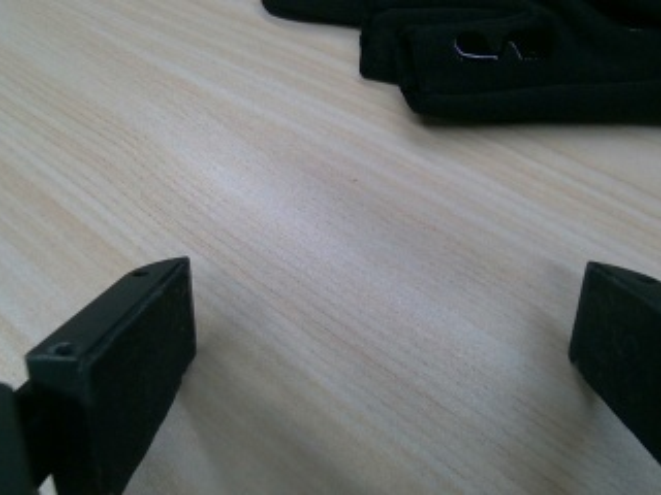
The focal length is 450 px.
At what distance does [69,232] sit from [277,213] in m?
0.054

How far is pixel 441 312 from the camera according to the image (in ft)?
0.344

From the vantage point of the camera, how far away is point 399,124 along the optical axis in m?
0.133

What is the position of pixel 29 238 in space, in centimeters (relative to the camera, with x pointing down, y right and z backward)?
(-0.2, -7.8, -11.7)

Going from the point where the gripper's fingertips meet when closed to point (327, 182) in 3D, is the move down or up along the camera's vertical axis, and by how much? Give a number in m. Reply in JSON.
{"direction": "up", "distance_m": 0.024}

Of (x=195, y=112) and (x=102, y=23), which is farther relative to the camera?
(x=102, y=23)

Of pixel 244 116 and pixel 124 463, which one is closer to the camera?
pixel 124 463

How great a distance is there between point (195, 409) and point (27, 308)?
4.9cm

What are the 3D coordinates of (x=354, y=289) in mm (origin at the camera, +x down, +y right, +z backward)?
(10, 6, -108)

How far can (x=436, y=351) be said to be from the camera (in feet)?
0.330

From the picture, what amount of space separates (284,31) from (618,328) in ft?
0.442

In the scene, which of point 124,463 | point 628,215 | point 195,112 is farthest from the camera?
point 195,112

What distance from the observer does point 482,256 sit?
0.111 m

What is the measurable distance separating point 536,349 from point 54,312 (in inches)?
4.42

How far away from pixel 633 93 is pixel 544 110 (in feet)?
0.081

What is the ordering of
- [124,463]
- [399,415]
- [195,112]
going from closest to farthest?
[124,463] → [399,415] → [195,112]

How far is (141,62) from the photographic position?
147 millimetres

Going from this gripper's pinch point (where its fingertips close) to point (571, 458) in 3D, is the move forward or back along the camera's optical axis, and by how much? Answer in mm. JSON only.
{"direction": "back", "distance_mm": 23}

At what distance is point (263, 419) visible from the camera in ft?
0.311

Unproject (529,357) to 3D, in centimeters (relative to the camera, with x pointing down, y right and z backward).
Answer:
(2.5, 4.5, -9.9)

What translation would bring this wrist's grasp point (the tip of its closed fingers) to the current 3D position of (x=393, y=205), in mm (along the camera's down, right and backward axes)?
(-18, 6, -7)

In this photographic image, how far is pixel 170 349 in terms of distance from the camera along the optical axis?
0.252 feet

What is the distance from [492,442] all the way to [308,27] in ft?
0.454

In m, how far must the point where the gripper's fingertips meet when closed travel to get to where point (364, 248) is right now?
0.007

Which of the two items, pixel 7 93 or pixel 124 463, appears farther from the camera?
pixel 7 93

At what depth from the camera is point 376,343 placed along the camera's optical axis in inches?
4.01

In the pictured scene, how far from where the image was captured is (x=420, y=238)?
11.4 cm
